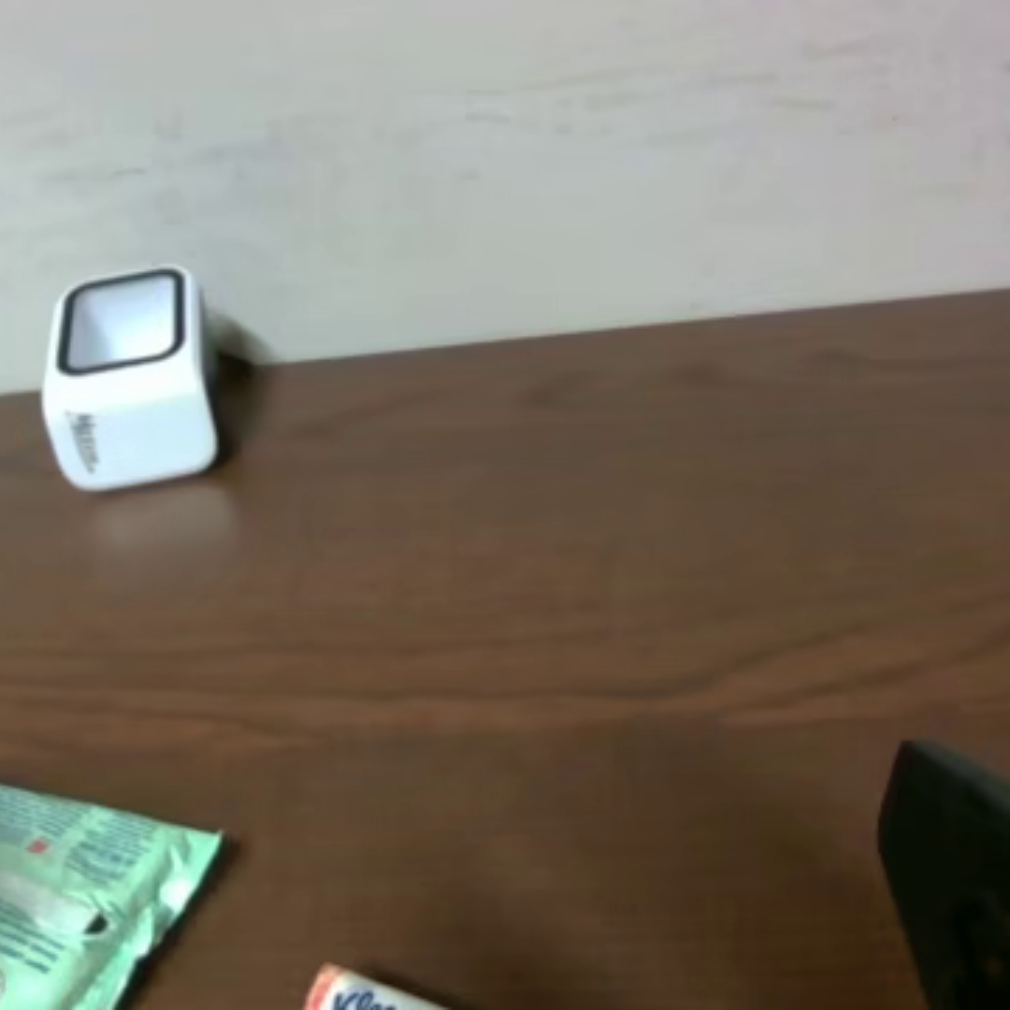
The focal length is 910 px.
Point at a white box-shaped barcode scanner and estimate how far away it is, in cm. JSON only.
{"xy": [124, 388], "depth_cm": 47.3}
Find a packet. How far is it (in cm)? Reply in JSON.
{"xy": [79, 879], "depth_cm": 25.9}
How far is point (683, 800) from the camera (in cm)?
27.9
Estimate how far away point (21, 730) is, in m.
0.352
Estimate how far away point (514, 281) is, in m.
0.575
